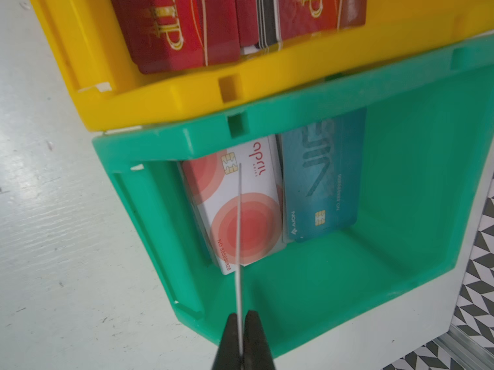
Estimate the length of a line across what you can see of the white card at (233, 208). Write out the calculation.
Real span ~ 6.1 cm
Edge pixels: (197, 220), (282, 194)
Apparent span = sqrt((282 - 197)**2 + (220 - 194)**2) = 89 px
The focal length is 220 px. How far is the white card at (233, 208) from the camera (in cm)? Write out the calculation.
Depth = focal length * real span / apparent span = 220 * 6.1 / 89 = 15.1 cm
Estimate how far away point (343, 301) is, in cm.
13.2
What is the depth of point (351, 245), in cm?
16.8
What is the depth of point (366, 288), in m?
0.137
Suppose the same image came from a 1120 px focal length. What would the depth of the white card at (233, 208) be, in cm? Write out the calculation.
Depth = focal length * real span / apparent span = 1120 * 6.1 / 89 = 76.8 cm
